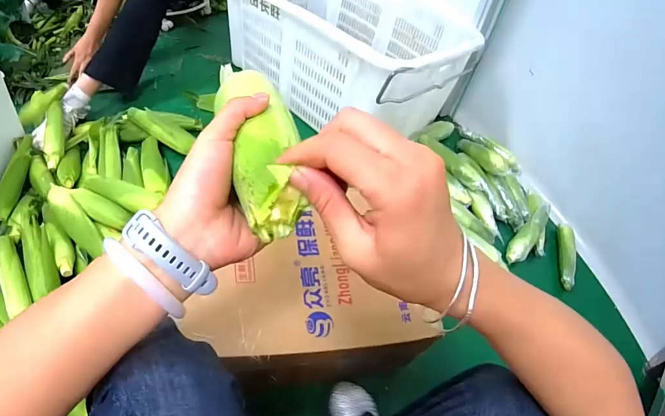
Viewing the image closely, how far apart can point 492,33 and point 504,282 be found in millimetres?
1063

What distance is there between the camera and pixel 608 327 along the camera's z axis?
1031mm

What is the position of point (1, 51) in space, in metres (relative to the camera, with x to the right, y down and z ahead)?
(-1.080, -0.595, 0.939)

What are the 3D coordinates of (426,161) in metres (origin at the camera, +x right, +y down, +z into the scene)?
(0.047, -0.023, 0.194)

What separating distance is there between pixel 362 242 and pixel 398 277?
0.026m

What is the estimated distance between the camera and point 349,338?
573 mm

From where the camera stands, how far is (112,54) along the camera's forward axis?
36.79 inches

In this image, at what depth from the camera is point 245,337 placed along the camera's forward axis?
52.5 centimetres

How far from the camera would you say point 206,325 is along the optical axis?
521mm

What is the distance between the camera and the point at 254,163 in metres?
0.224

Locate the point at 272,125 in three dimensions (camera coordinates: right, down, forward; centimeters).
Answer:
(-3.7, -5.3, 25.1)

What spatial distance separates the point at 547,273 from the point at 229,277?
0.963 meters

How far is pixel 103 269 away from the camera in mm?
203

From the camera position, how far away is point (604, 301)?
1.010 metres

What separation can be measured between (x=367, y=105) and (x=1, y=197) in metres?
0.848

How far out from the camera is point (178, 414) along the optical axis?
8.33 inches
